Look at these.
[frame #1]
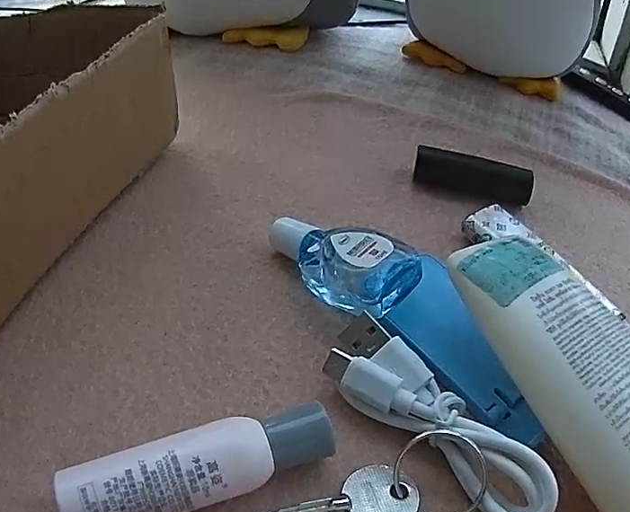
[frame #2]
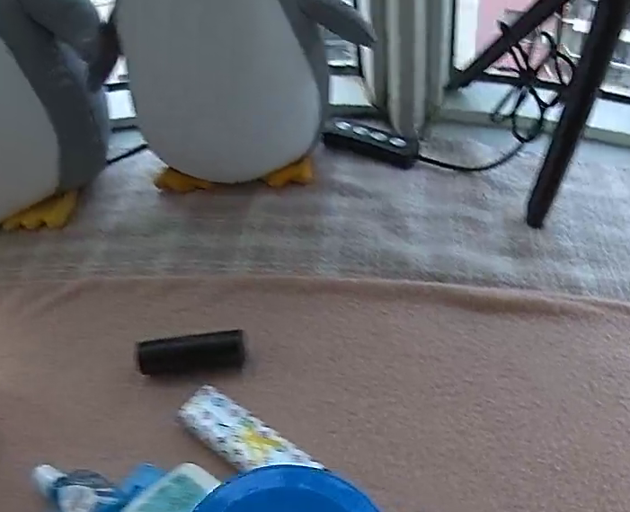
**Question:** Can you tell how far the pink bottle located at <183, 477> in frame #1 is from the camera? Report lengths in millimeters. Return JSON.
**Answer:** {"value_mm": 119}

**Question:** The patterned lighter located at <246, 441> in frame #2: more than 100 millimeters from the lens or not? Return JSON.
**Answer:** {"value": true}

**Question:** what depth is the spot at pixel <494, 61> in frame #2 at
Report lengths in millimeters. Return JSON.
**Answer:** {"value_mm": 362}

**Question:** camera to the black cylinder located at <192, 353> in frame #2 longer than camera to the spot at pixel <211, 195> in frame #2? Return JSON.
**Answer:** {"value": false}

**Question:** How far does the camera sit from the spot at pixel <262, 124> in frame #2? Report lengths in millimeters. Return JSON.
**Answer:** {"value_mm": 328}

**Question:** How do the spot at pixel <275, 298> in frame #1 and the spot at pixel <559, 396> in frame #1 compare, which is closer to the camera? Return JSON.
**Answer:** {"value": "spot at pixel <559, 396> in frame #1"}

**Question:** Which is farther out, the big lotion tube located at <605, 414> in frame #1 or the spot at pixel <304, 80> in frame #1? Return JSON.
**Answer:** {"value": "spot at pixel <304, 80> in frame #1"}

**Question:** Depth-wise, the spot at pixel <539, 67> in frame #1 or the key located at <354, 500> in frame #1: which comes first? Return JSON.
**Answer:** {"value": "key located at <354, 500> in frame #1"}

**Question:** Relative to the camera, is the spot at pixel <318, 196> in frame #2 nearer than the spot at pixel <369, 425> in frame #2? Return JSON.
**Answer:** {"value": false}

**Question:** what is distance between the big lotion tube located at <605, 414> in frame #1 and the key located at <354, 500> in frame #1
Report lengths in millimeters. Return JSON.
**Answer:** {"value_mm": 70}

